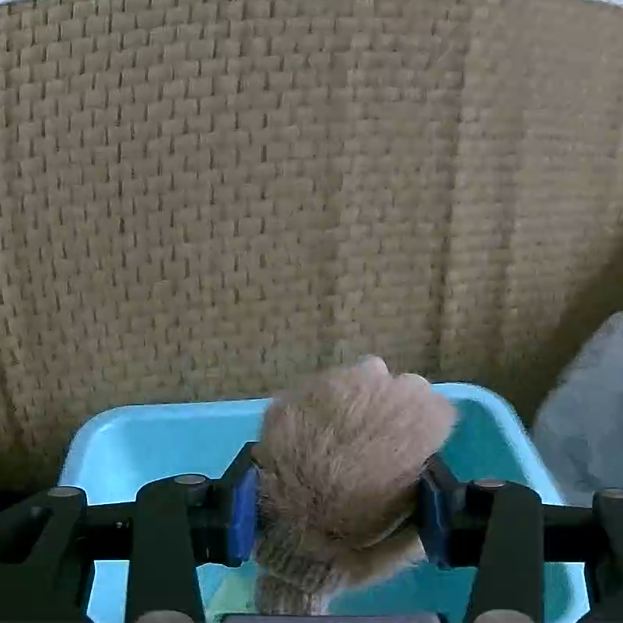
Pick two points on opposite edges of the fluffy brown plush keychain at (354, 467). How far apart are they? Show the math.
True span ≈ 5.6 cm
Endpoints: (353, 587), (356, 365)
Span in pixels = √((356 − 353)² + (587 − 365)²) = 222 px
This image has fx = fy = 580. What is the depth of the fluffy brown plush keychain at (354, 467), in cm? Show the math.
Depth = focal length × true span / span in pixels = 580 × 5.6 / 222 = 14.6 cm
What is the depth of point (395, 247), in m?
0.421
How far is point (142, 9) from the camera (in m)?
0.309
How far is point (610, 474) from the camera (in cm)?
38.1
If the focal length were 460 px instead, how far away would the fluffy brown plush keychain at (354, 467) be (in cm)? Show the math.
Depth = focal length × true span / span in pixels = 460 × 5.6 / 222 = 11.6 cm
